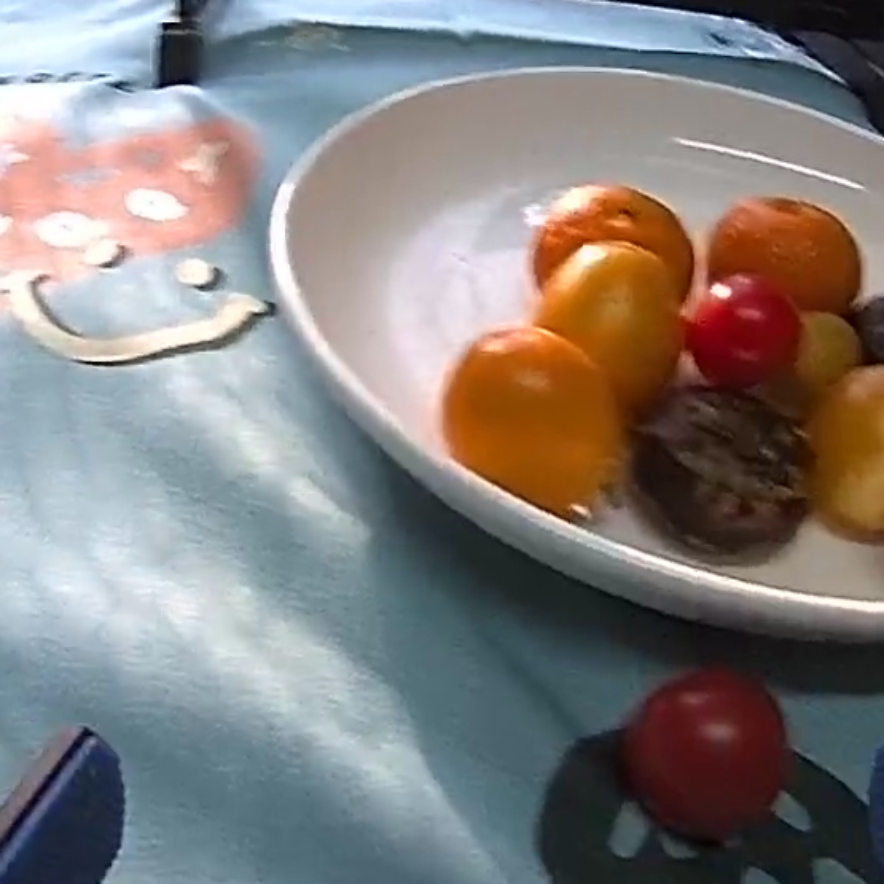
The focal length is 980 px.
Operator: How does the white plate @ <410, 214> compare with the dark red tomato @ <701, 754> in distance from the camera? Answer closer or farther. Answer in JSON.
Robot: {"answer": "farther"}
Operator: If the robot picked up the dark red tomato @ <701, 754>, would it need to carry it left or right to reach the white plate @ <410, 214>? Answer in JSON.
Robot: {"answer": "left"}
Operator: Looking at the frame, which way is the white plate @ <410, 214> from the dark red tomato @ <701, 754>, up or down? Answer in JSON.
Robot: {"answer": "up"}
